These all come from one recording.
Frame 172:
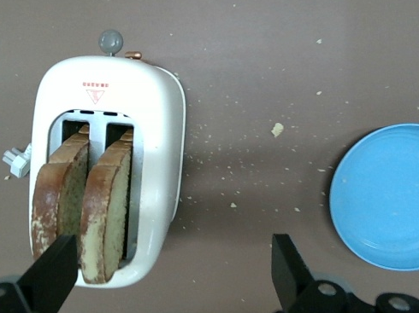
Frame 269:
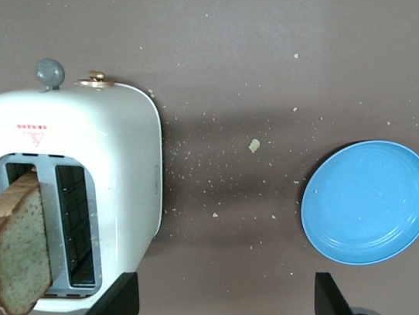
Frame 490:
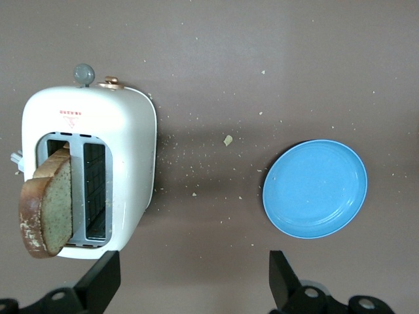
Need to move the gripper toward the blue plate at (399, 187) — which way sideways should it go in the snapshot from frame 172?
Right.
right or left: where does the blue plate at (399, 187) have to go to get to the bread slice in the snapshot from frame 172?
Left.
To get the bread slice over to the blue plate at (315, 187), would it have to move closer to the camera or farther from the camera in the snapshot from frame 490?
Farther.
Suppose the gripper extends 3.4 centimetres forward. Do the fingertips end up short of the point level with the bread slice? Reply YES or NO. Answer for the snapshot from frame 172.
YES.
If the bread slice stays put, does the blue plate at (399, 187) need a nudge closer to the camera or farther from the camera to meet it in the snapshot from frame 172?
Closer.
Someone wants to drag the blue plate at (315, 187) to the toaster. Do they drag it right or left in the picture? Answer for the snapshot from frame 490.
Left.
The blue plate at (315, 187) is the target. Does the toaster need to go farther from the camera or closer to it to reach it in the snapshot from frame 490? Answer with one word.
Farther.
